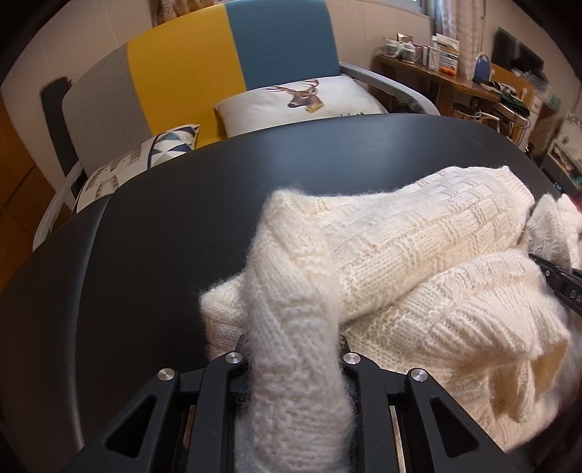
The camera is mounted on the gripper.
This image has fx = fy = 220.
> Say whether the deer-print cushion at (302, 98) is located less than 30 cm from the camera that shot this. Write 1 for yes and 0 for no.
0
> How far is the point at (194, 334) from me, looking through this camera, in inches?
6.0 in
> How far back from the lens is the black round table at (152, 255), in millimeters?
201 mm
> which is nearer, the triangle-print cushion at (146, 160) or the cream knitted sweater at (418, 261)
the cream knitted sweater
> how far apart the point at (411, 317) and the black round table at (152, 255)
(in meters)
0.231 m
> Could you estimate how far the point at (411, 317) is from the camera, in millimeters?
100 mm
